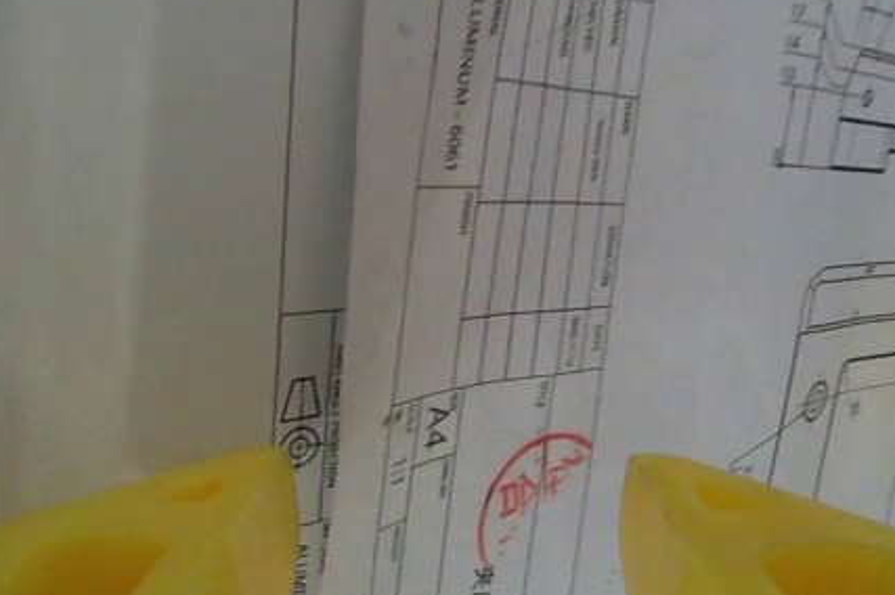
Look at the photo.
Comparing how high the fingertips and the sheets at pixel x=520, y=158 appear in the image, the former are lower.
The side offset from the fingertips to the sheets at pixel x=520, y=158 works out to 0.7 centimetres to the right.
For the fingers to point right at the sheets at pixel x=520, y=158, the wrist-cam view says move up.
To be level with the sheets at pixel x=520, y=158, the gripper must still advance 3.3 centimetres.
